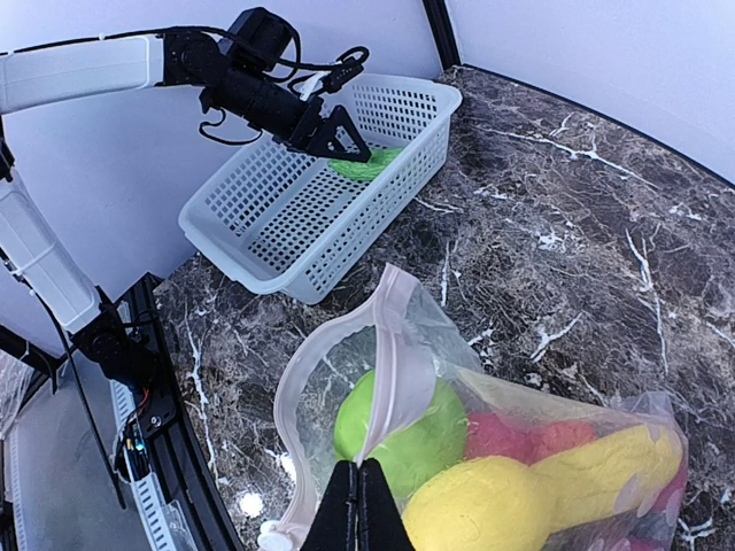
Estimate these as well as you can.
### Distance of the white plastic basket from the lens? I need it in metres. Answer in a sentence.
The camera is 0.584 metres from the white plastic basket.

